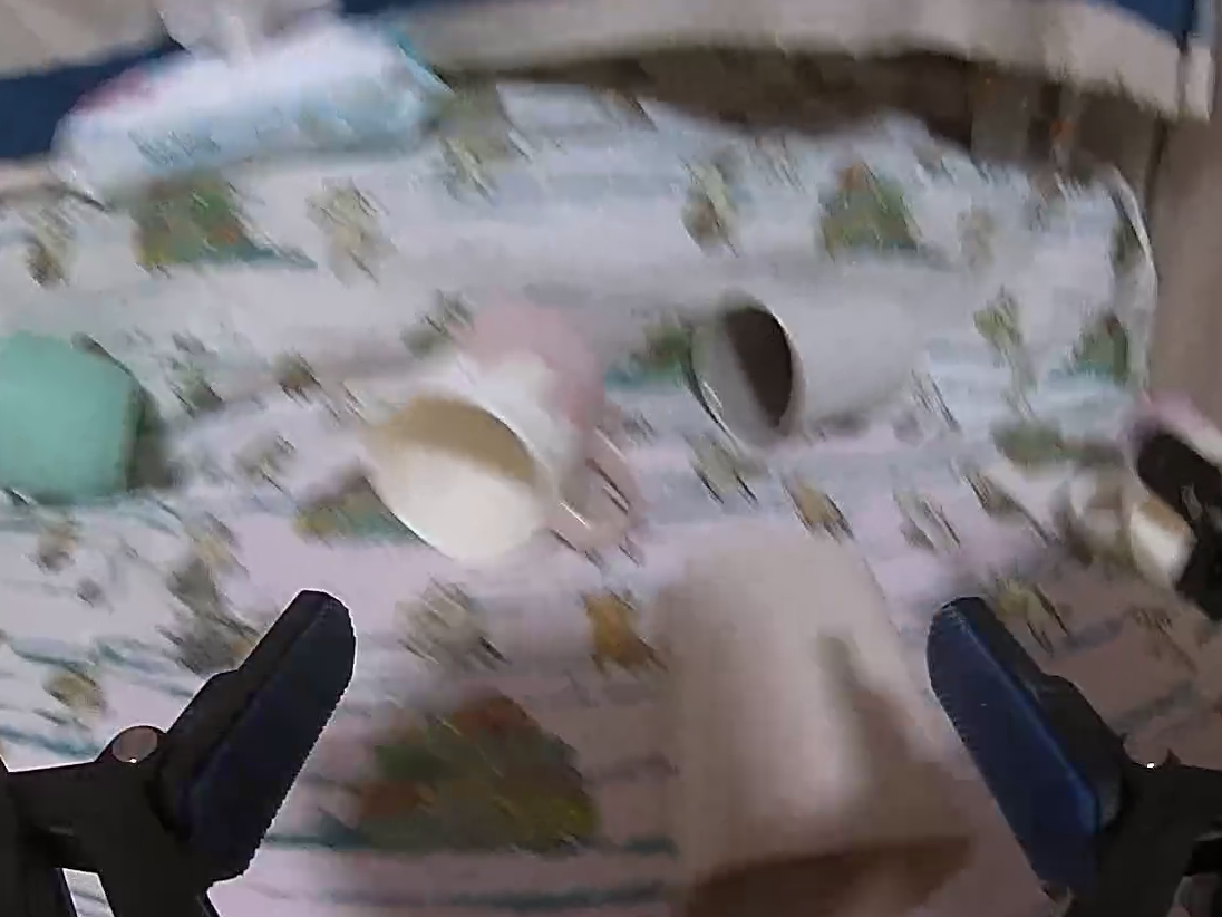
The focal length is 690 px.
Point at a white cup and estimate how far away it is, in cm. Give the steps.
Pixel: (493, 453)
Opposite edges: (460, 342), (520, 545)
Apparent size = √((520 − 460)² + (545 − 342)²) = 212 px
Physical size ≈ 8.7 cm
Depth = focal length × physical size ÷ apparent size = 690 × 8.7 ÷ 212 = 28.3 cm
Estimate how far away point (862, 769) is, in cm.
12.8
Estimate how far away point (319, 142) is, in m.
0.303
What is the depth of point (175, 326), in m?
0.327
